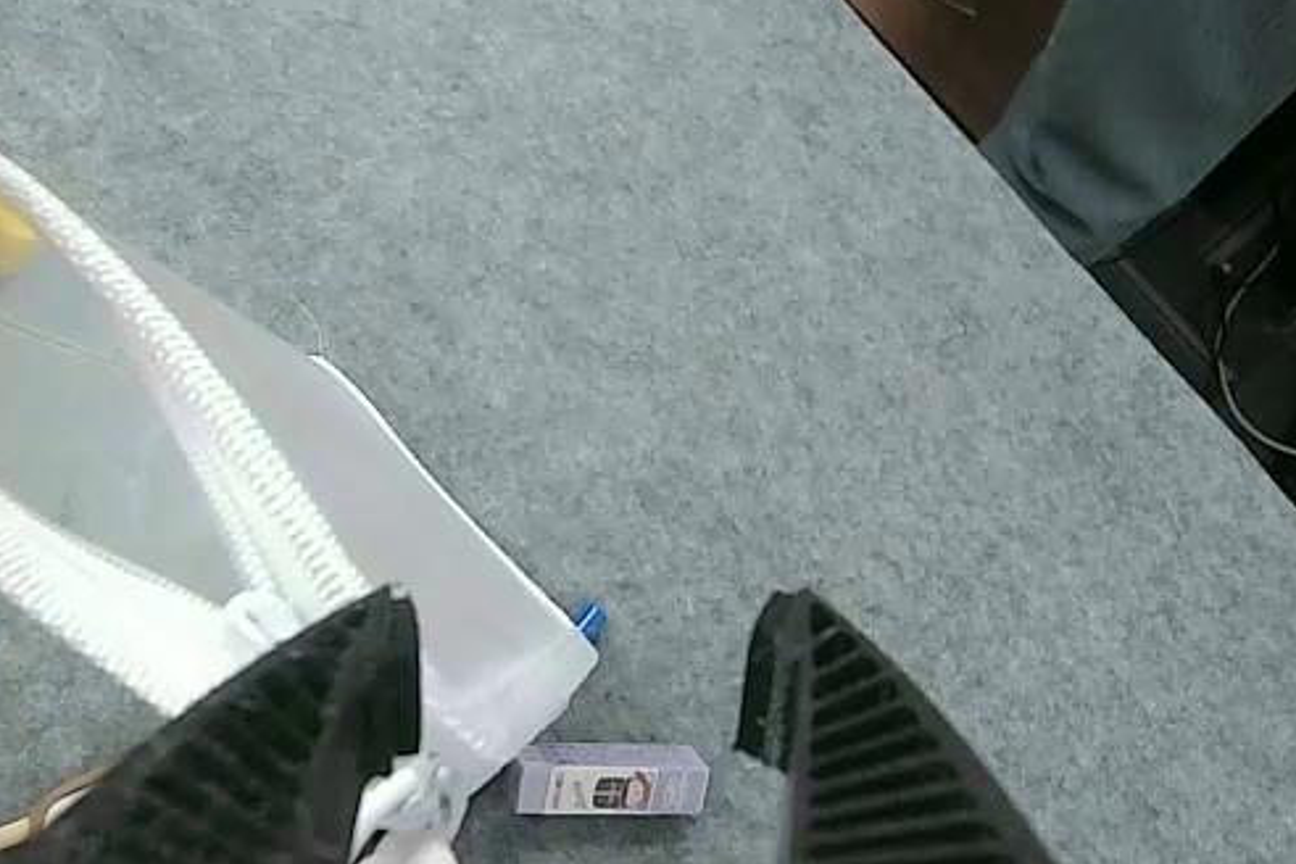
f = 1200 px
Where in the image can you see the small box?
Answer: (612, 783)
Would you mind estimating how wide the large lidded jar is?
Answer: Not in frame
